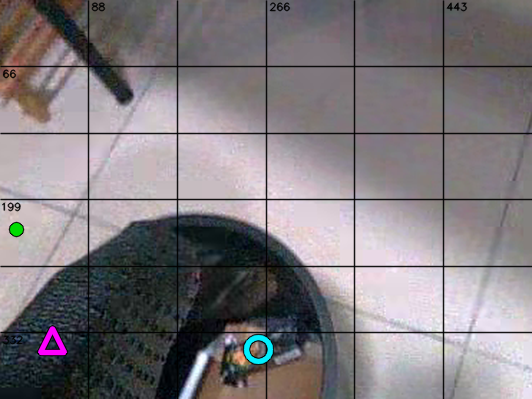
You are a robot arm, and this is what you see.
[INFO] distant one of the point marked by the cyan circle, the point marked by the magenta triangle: point marked by the cyan circle
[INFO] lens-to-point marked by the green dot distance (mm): 840
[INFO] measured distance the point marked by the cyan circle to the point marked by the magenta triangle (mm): 564
